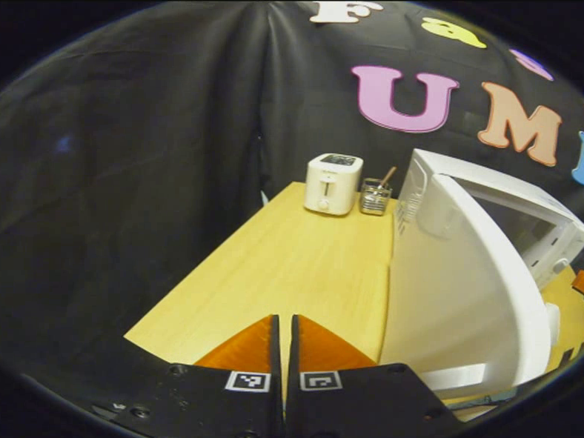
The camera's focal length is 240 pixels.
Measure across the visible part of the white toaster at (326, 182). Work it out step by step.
Physical size ≈ 13.3 cm
Edge pixels: (306, 179), (356, 188)
Size in the image = √((356 - 306)² + (188 - 179)²) = 51 px
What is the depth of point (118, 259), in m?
0.449
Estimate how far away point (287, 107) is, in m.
0.695
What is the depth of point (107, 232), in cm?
41.4
